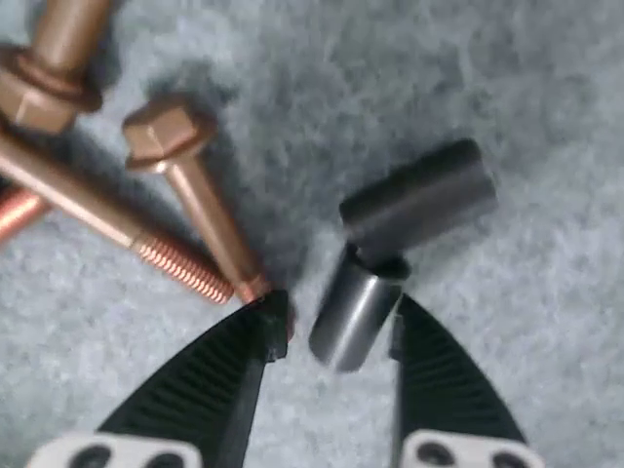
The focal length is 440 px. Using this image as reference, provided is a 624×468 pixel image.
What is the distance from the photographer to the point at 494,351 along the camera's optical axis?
147 mm

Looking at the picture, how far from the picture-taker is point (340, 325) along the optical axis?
0.386 feet

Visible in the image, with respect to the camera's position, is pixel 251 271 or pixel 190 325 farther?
pixel 190 325

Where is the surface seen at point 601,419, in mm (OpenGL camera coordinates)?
(108, -71, -169)

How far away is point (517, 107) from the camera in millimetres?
104

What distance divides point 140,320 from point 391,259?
0.078 metres

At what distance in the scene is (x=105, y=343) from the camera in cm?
13.7

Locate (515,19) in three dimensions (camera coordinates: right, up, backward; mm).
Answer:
(41, 46, -94)

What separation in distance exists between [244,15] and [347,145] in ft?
0.119

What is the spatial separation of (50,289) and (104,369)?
0.111 feet

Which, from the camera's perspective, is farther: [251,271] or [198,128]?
[251,271]

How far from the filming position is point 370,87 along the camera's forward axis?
0.100 m

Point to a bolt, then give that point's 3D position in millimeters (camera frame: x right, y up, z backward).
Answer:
[196, 195], at (-28, 9, -100)

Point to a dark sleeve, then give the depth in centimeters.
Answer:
(353,307), 11.4 centimeters

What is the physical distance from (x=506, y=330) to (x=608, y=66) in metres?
0.081

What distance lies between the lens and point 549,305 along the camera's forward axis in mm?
137

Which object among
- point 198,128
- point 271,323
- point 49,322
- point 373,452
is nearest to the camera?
point 198,128

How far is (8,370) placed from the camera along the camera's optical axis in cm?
14.2

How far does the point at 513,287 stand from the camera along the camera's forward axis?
0.436 feet
